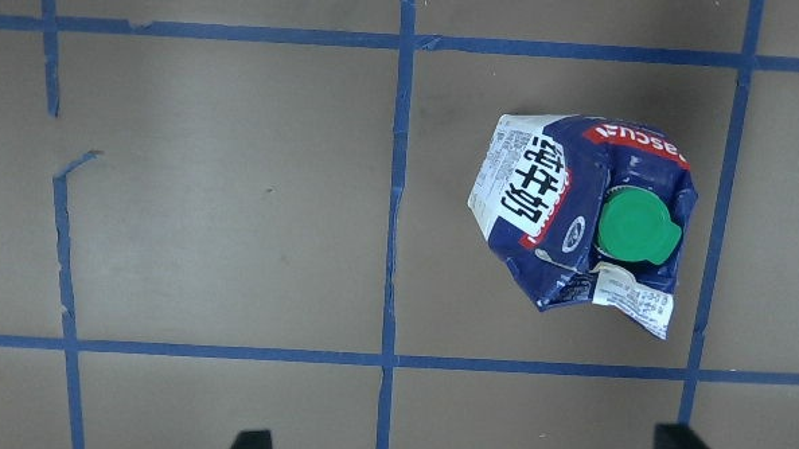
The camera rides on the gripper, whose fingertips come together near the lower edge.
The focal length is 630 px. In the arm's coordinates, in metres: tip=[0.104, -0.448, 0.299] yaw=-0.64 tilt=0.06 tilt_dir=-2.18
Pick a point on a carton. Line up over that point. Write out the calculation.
Carton: at (569, 209)
Spot straight below the gripper: (429, 226)
Offset right in the image ≈ 0.061 m
Offset up in the image ≈ 0.037 m
Image right, in the arm's axes = (cos(yaw), sin(yaw)) = (cos(-0.64), sin(-0.64)) = (0.802, -0.597)
Image up, in the arm's axes = (-sin(yaw), cos(yaw)) = (0.597, 0.802)
Move = offset right × image right + offset up × image up = 0.061 × (0.802, -0.597) + 0.037 × (0.597, 0.802) = (0.071, -0.007) m
New position = tip + move = (0.104, -0.448) + (0.071, -0.007) = (0.175, -0.455) m
Length of the move = √(0.071² + (-0.007)²) = 0.071 m
Already lined up (within 0.02 m)? 0.071 ≥ 0.02, so no
